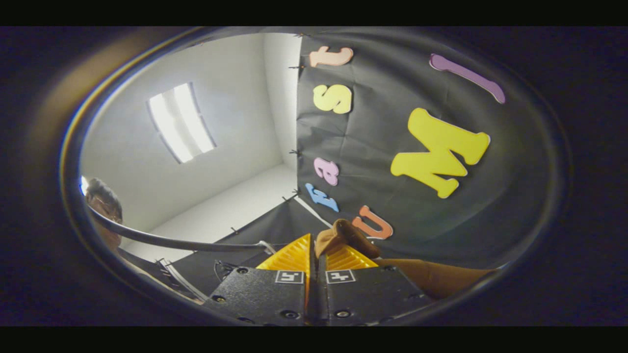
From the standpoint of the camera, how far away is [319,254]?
10.2 cm

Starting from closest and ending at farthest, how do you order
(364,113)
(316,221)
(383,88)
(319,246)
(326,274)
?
(326,274) < (319,246) < (383,88) < (364,113) < (316,221)

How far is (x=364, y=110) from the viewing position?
467mm

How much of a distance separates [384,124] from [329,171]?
492 millimetres

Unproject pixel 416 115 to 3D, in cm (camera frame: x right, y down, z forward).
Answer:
(33.1, -26.7, 32.2)

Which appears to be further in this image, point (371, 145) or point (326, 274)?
point (371, 145)

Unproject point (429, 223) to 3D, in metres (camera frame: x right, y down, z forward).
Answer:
(0.546, 0.188, 0.512)

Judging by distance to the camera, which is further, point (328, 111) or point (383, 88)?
point (328, 111)

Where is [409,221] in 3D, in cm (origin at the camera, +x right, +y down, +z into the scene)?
(47.1, 18.5, 60.2)

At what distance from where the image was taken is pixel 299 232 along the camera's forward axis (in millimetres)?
1296

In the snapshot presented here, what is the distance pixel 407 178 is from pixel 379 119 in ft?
0.967

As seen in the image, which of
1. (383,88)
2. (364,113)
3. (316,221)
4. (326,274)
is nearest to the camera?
(326,274)

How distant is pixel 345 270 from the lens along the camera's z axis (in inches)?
2.82

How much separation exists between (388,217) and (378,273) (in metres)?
0.727

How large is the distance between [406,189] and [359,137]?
336mm

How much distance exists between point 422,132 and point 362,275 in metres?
0.513

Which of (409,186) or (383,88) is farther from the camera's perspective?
(409,186)

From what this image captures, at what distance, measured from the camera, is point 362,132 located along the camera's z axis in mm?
553

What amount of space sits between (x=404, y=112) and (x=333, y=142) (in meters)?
0.420

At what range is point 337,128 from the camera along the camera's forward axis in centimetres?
63.7

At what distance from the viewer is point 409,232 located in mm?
611

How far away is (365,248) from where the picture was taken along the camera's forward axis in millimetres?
119

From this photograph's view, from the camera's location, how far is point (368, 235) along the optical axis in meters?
0.827
